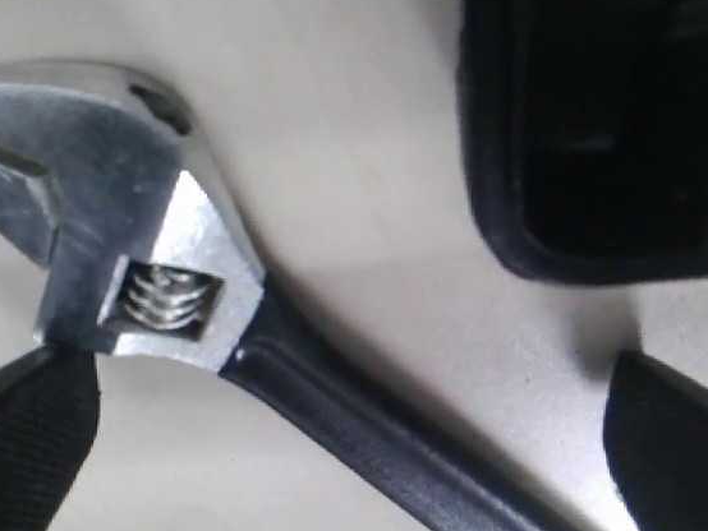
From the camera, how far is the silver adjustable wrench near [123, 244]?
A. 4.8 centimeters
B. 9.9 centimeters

B

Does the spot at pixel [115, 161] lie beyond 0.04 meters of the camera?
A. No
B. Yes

B

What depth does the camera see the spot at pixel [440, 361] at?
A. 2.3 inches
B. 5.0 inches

B

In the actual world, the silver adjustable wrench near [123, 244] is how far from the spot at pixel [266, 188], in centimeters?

2.4 centimeters.

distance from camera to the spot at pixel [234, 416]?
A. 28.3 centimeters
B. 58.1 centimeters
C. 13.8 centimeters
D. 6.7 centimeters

C

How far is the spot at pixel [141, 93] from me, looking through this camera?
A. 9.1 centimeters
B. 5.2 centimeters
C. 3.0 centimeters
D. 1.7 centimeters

A

